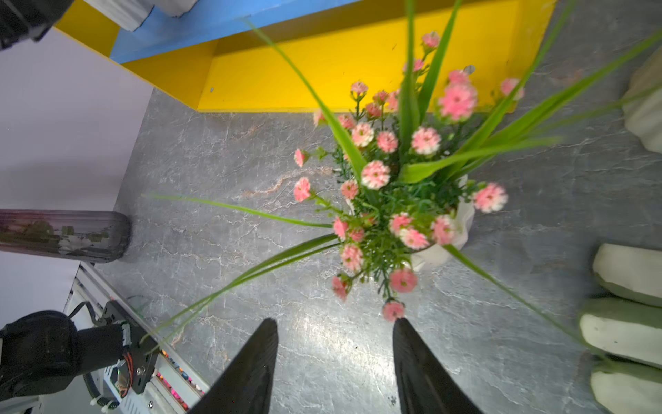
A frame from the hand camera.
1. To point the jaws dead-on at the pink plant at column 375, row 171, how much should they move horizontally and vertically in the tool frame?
Move 1.7 centimeters to the right and 5.5 centimeters up.
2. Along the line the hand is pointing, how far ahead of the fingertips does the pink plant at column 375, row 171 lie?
Something like 2.9 centimeters.
